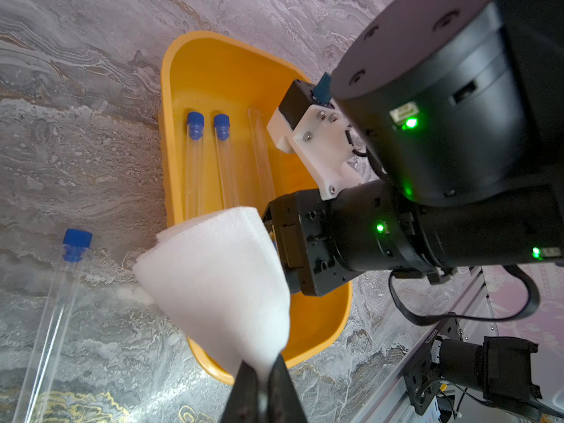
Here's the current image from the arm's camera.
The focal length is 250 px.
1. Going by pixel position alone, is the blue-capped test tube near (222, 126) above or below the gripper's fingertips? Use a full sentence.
The blue-capped test tube near (222, 126) appears above the gripper's fingertips in the image.
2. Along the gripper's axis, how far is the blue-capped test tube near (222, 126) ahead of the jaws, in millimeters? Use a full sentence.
The forward offset of the blue-capped test tube near (222, 126) from the gripper's fingertips along the approach axis is 201 mm.
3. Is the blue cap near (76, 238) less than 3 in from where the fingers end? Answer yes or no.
no
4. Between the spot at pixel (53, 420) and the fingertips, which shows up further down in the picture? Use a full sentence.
In the picture, the spot at pixel (53, 420) appears further down.
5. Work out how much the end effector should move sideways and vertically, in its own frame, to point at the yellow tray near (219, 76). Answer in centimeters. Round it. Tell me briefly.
Shift 4 cm left and 10 cm up.
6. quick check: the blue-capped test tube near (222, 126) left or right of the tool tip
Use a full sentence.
With the gripper as reference, the blue-capped test tube near (222, 126) sits to the left.
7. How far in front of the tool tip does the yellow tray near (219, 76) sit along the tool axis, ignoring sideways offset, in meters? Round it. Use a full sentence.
The along-axis distance from the fingertips to the yellow tray near (219, 76) works out to 0.21 m.
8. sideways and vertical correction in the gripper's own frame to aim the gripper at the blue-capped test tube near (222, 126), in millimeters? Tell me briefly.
You'd move 40 mm left and 54 mm up.
